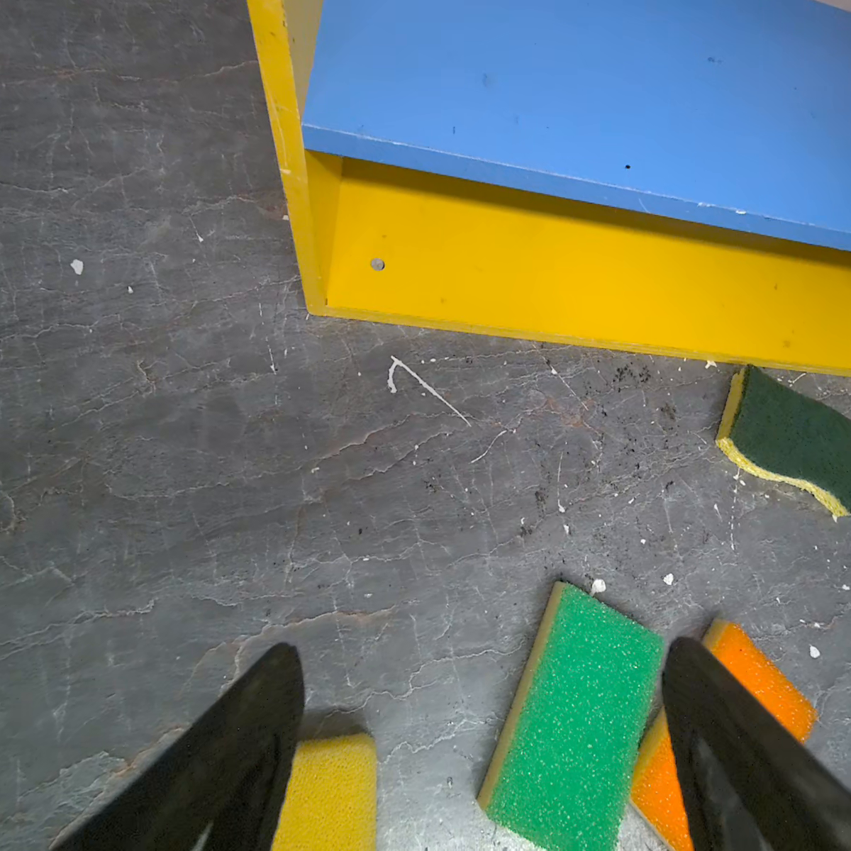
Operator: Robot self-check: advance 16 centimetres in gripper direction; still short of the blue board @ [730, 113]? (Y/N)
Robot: Y
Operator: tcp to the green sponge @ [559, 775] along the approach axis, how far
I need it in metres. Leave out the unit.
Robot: 0.078
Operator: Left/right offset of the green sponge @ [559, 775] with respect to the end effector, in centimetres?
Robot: right by 4.0
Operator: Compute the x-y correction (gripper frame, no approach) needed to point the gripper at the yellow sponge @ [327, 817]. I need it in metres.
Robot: left by 0.070, down by 0.164
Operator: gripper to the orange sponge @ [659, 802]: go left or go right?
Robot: right
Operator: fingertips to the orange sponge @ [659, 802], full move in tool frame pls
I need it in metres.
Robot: right by 0.094, down by 0.202, forward by 0.075
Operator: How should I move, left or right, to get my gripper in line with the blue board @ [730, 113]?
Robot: right
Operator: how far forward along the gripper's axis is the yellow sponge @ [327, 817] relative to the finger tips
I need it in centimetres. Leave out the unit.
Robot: 5.3
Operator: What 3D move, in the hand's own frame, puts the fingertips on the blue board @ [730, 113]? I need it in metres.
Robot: right by 0.141, up by 0.104, forward by 0.243
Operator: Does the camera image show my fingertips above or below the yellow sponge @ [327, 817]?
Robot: above
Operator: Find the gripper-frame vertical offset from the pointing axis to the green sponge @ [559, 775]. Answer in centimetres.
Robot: down by 18.3
